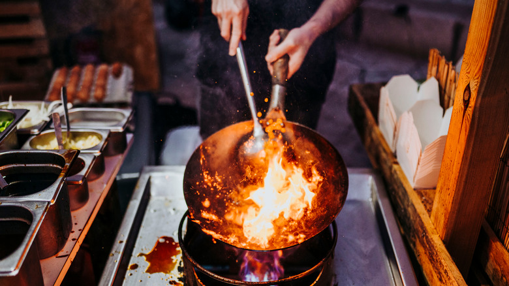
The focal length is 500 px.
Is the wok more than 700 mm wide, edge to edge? no
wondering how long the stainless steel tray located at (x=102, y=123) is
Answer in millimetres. 167 mm
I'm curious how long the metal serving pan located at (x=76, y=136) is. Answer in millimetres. 182 mm
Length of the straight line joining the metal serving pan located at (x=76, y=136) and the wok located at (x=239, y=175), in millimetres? 398 mm
